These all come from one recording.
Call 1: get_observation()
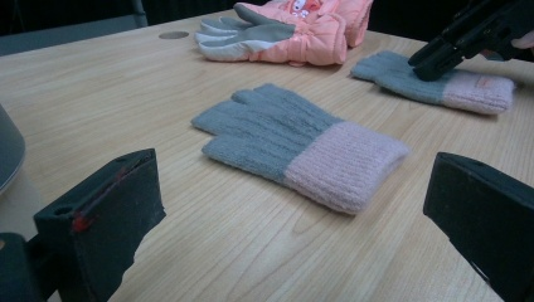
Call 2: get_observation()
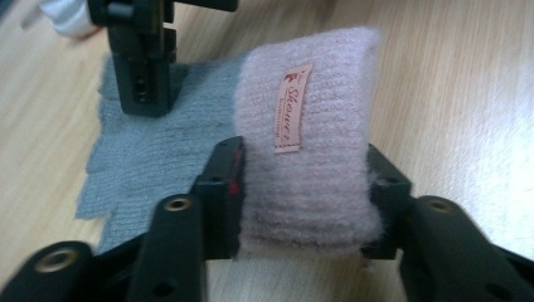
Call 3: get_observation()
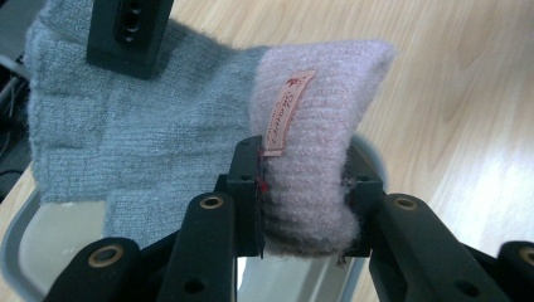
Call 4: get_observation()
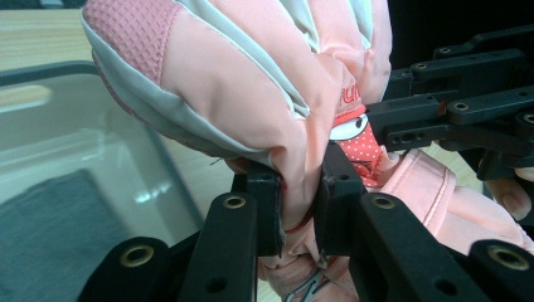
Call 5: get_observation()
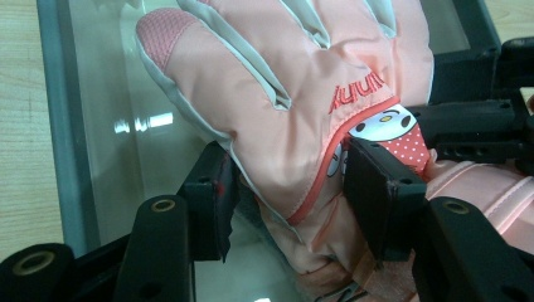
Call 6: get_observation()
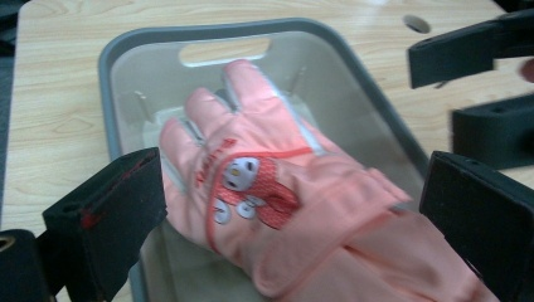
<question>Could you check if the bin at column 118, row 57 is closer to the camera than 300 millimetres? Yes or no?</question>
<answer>yes</answer>
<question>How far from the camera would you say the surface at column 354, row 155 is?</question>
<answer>250 millimetres</answer>
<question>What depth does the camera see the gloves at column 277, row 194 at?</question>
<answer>139 millimetres</answer>
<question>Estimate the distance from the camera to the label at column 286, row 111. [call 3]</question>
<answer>98 millimetres</answer>
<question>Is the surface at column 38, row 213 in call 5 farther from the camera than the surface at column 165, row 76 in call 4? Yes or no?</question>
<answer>yes</answer>
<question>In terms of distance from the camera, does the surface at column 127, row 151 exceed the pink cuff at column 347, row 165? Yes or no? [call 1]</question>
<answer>yes</answer>
